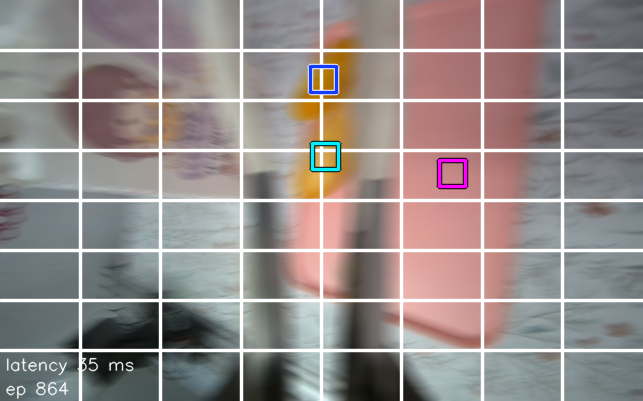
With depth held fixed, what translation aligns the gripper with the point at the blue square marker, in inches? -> right 0.4 inches / up 3.2 inches
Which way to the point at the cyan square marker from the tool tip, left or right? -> right
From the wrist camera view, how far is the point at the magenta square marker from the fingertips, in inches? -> 9.7 inches
